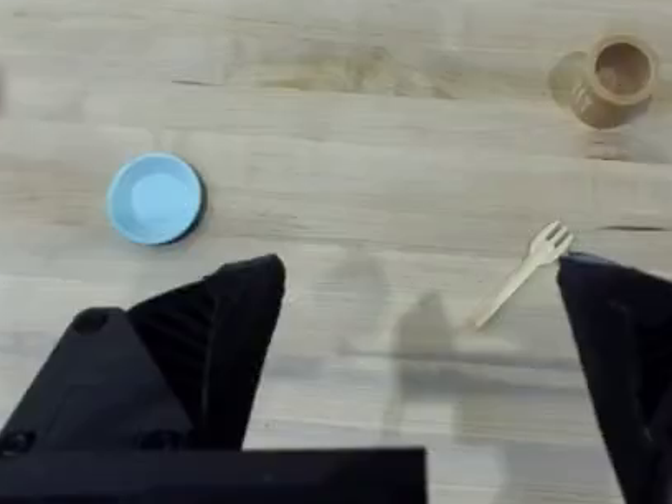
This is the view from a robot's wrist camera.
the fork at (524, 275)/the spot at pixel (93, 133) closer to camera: fork at (524, 275)
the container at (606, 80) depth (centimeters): 47.4
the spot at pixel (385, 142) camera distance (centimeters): 52.2
